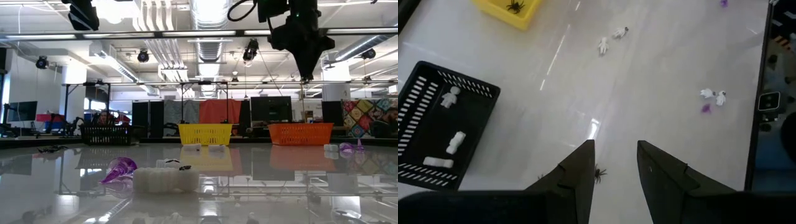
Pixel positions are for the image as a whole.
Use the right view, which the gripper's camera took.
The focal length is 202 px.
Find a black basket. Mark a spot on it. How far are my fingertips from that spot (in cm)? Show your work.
Where the fingertips would meet: at (617, 149), depth ≈ 11.0 cm
Black basket: at (441, 124), depth ≈ 30.9 cm
Forward = object depth − fingertip depth = 30.9 − 11.0 = 19.9 cm
Right of the fingertips ≈ -25.4 cm
Down from the fingertips ≈ -0.2 cm
Distance = √(forward² + right² + down²) = √(19.9² + (-25.4)² + (-0.2)²) = 32.3 cm
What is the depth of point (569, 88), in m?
0.376
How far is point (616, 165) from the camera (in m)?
0.376
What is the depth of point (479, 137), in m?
0.280
